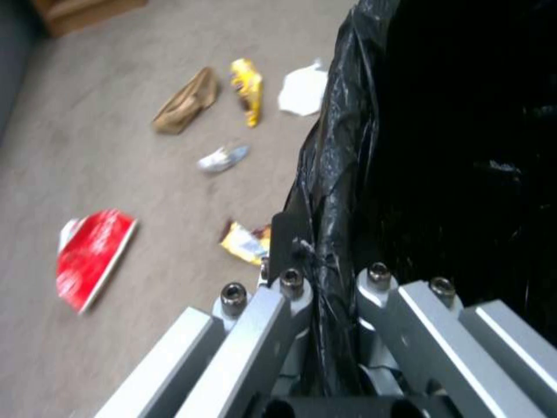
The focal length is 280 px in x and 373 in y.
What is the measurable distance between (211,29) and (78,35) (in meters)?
0.631

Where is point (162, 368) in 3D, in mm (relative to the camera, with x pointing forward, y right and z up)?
(69, -28, -29)

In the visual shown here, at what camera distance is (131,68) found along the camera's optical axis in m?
0.964

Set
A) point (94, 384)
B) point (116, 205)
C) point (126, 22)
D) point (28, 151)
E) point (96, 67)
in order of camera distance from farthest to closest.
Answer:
point (126, 22) → point (96, 67) → point (28, 151) → point (116, 205) → point (94, 384)

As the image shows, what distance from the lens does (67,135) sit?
2.733 ft

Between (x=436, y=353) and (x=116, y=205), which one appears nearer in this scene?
(x=436, y=353)

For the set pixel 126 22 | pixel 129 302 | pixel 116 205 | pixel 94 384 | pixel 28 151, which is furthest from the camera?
pixel 126 22

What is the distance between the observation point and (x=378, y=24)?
0.461ft

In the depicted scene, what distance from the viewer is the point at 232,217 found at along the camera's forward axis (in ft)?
1.901

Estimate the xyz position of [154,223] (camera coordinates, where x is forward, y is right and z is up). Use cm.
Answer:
(60.8, -26.7, -1.7)

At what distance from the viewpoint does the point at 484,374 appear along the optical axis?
0.062 meters

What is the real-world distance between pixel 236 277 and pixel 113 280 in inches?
9.85

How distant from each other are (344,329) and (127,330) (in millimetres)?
511

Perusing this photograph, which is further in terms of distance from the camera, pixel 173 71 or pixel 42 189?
pixel 173 71

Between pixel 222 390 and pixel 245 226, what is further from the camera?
pixel 245 226

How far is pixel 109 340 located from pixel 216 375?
53.1 centimetres

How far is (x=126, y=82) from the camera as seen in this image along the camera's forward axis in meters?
0.922

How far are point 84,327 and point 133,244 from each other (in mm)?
140

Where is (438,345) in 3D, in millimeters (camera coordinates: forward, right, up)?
(69, 39, -24)

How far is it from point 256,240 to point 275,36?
581mm

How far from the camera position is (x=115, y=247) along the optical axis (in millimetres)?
549

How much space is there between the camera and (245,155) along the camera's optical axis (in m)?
0.660

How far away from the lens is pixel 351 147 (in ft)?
0.408
